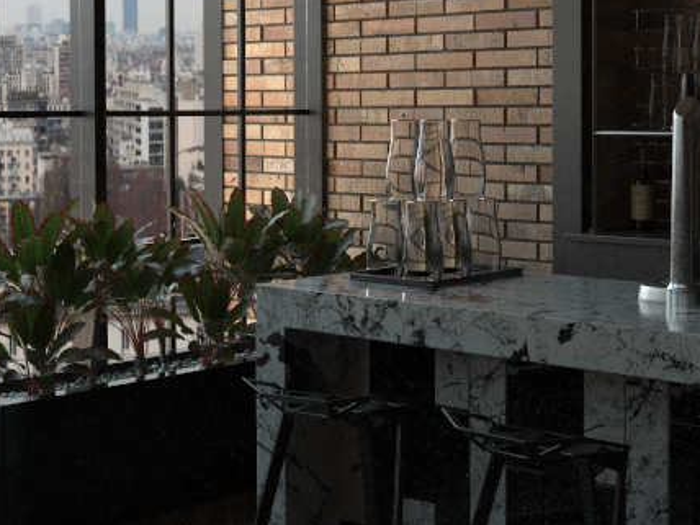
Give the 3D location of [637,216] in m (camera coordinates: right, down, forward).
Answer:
(1.04, -0.17, 5.39)

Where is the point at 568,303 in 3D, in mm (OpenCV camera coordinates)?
(497, 90, 3388)

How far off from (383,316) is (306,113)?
2782 millimetres

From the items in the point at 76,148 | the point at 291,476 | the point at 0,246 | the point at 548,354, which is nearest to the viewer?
the point at 548,354

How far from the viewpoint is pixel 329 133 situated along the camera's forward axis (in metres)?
6.10

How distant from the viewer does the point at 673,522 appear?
10.6 feet

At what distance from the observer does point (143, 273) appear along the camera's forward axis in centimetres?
482

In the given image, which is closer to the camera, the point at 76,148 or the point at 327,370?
the point at 327,370

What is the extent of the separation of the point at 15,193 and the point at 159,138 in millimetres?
702

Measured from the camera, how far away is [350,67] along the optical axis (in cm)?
600

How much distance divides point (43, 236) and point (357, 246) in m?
1.82

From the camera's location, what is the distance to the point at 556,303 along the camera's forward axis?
3.39 metres

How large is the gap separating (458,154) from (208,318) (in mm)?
1622

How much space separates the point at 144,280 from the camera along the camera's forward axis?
191 inches

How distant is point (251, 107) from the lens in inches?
232

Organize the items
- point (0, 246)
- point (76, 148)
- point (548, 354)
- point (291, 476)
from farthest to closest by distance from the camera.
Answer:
point (76, 148) > point (0, 246) > point (291, 476) > point (548, 354)

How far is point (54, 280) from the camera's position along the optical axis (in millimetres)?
4580

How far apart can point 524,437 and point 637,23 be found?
294cm

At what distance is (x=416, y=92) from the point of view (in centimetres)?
580

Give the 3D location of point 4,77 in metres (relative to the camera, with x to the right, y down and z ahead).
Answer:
(-1.20, -0.64, 4.95)

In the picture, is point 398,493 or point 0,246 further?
point 0,246

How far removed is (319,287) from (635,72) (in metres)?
2.37
